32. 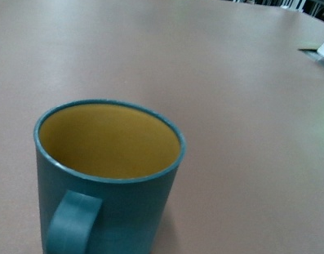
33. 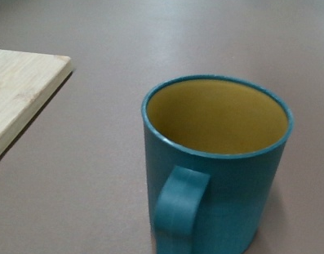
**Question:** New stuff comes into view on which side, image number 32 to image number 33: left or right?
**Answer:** left

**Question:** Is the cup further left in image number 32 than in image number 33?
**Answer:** yes

